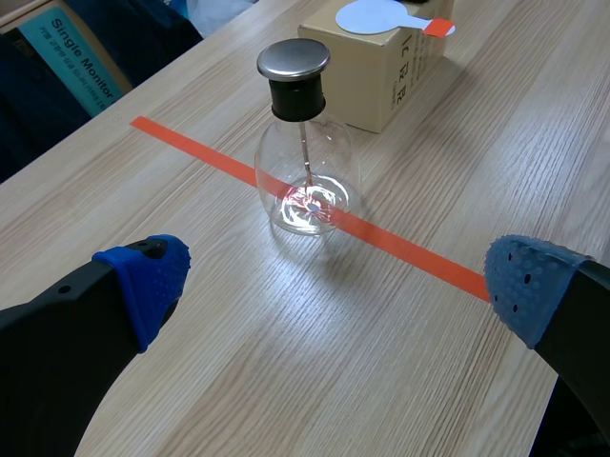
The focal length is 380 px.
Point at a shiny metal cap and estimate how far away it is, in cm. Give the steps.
Location: (297, 59)
Edge pixels: (257, 59), (329, 59)
Apparent size = 329 - 257 = 72 px
Physical size ≈ 4.7 cm
Depth = focal length × physical size / apparent size = 380 × 4.7 / 72 = 24.8 cm
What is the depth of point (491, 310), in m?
0.289
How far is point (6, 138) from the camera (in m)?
0.494
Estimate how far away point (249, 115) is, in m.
0.465
